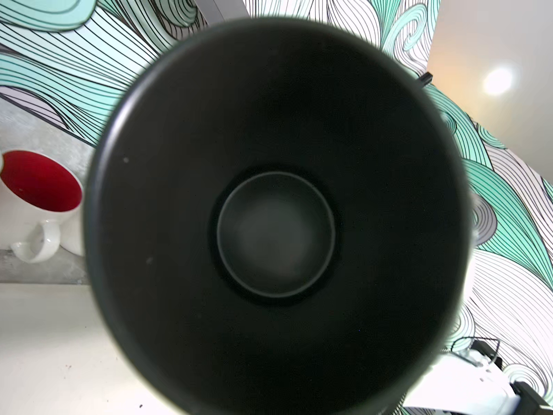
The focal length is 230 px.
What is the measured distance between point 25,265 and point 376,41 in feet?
2.942

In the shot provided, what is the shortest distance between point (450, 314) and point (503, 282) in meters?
0.835

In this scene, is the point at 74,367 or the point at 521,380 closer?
the point at 74,367

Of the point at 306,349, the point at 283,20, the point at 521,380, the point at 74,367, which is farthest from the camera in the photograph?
the point at 521,380

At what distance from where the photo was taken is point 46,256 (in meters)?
0.268

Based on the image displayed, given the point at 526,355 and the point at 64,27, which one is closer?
the point at 64,27

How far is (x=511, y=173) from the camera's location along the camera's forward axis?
69.4 cm

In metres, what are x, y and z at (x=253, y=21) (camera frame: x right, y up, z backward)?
(-0.006, 0.045, -0.062)

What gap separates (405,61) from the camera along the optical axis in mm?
801

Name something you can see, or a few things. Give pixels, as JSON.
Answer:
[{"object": "black mug", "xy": [276, 230]}]

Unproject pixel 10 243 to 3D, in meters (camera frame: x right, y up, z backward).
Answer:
(-0.300, -0.038, -0.274)

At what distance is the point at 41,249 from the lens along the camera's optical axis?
0.264 meters

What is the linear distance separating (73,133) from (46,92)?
0.080m

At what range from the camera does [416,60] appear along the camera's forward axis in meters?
0.820

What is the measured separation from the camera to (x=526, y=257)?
2.027ft

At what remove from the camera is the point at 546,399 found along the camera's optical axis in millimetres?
523

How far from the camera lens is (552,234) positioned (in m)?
0.614

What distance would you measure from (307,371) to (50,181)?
39.2cm
